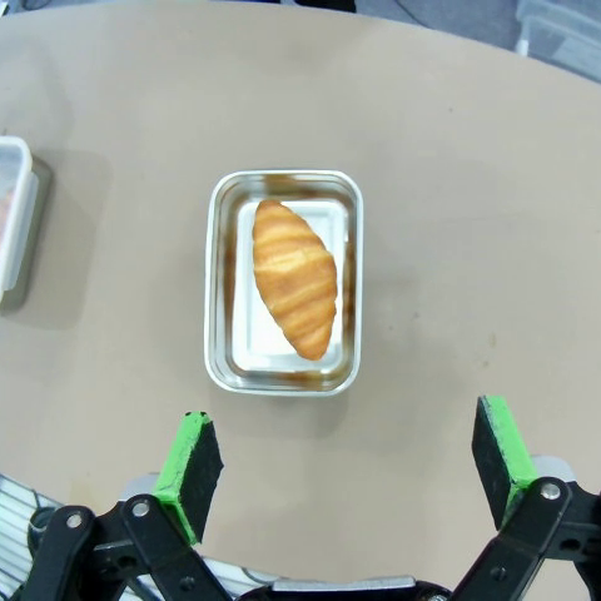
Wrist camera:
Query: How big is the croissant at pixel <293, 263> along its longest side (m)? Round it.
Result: 0.12 m
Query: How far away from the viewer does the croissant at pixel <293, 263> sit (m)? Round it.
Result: 0.37 m
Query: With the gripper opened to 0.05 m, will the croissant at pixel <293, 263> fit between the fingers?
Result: no
